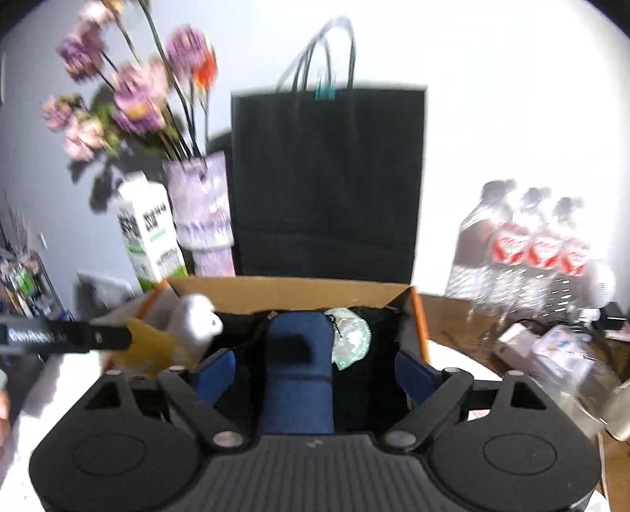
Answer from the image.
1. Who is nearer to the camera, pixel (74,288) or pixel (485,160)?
Pixel (485,160)
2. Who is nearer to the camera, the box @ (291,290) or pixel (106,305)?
The box @ (291,290)
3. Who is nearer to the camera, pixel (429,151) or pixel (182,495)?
Pixel (182,495)
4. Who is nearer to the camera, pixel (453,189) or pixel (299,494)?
Pixel (299,494)
